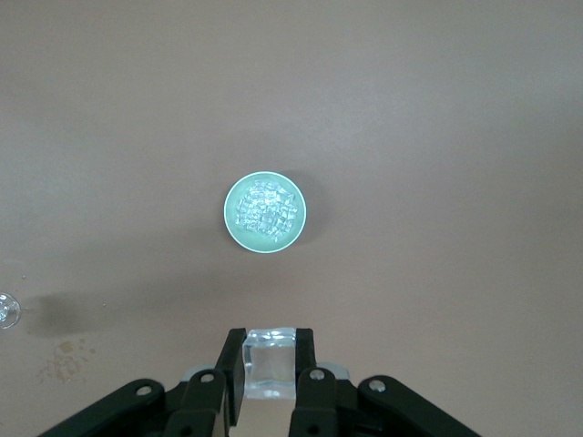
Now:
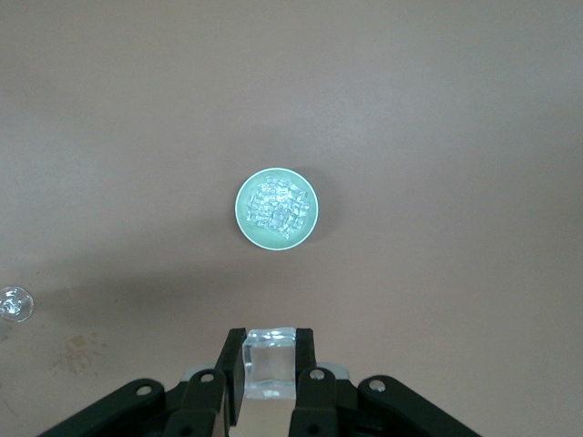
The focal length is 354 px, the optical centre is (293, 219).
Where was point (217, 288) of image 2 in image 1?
[206, 291]
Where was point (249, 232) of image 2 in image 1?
[238, 235]
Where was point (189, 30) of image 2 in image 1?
[177, 36]
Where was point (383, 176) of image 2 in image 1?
[370, 179]
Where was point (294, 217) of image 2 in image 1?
[283, 220]
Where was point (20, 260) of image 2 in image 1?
[6, 266]
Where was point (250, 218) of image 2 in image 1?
[238, 222]
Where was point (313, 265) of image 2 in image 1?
[302, 267]
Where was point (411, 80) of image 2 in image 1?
[395, 85]
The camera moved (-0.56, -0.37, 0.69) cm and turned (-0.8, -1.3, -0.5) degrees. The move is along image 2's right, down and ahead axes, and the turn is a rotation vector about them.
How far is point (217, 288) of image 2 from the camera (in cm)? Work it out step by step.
Match in image 1: (206, 291)
Lens distortion: small
Without the rotation = (206, 291) rotated by (0.8, 1.3, 0.5) degrees = (214, 285)
Parallax in x = 214 - 217 = -3 px, too small to triangulate
Estimated depth: about 64.6 cm
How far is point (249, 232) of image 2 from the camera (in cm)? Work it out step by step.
Match in image 1: (238, 235)
Lens distortion: small
Without the rotation = (238, 235) rotated by (0.8, 1.3, 0.5) degrees = (246, 230)
Parallax in x = 246 - 249 = -3 px, too small to triangulate
Estimated depth: about 59.1 cm
